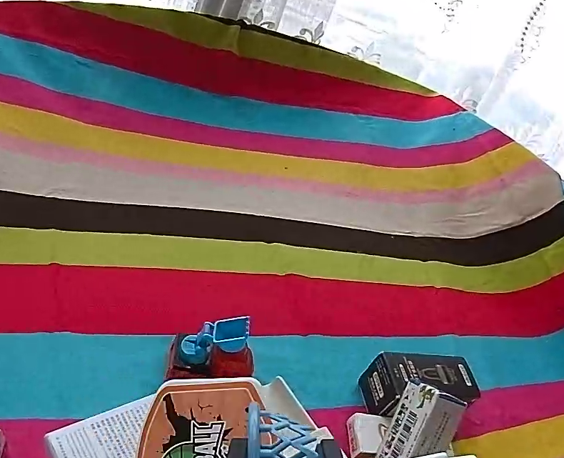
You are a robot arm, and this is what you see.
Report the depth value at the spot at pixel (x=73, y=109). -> Estimated at 46 centimeters.
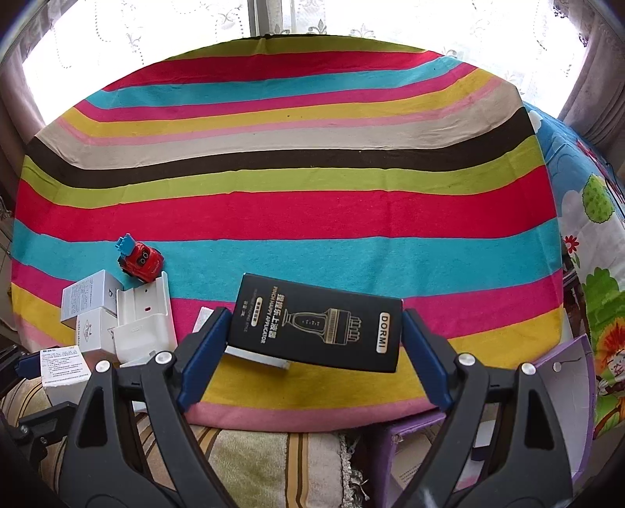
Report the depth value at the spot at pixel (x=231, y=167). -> Estimated at 30 centimeters.
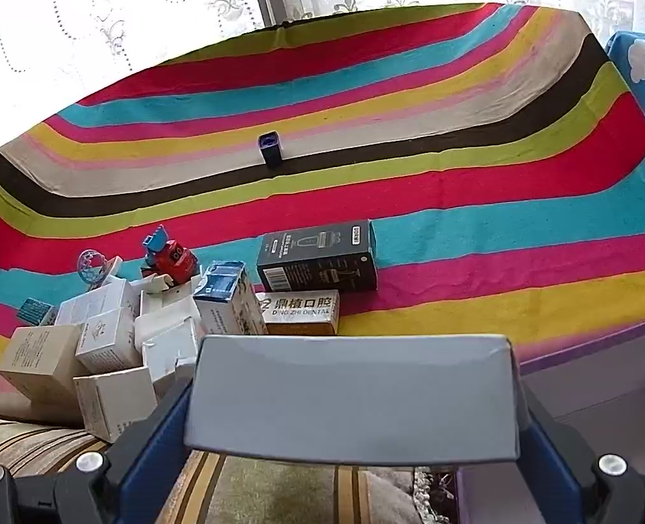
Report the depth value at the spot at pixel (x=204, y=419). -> Estimated at 9 centimeters.
